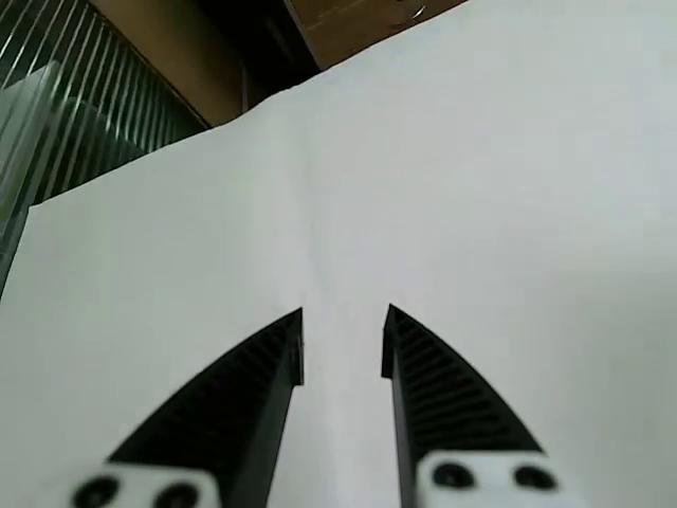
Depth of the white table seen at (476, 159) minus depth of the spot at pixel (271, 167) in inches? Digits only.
-3.5
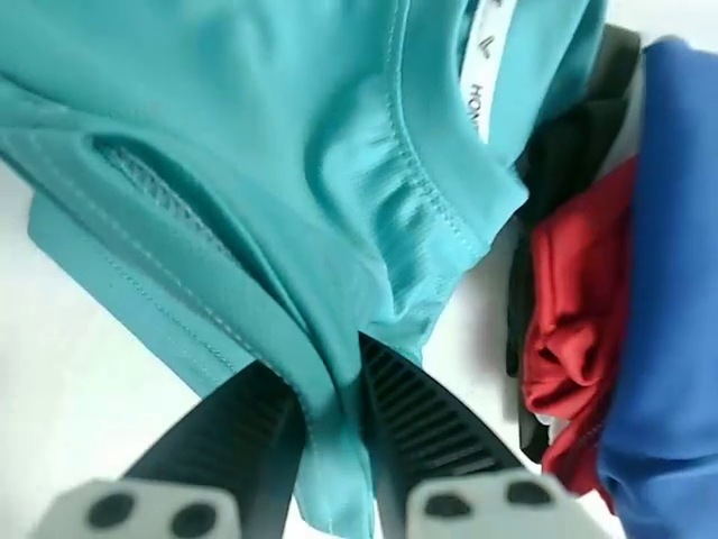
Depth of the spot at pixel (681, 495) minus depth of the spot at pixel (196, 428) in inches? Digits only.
1.6
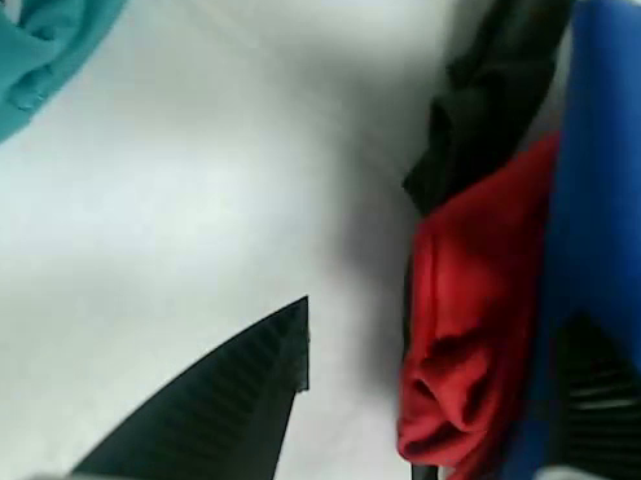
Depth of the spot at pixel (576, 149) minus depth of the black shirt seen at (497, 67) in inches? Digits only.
-1.5
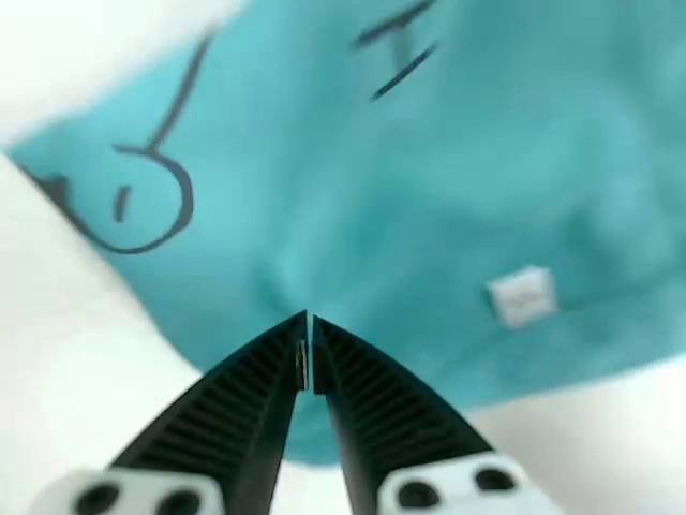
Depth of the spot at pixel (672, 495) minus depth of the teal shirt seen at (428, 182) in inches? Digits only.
1.4
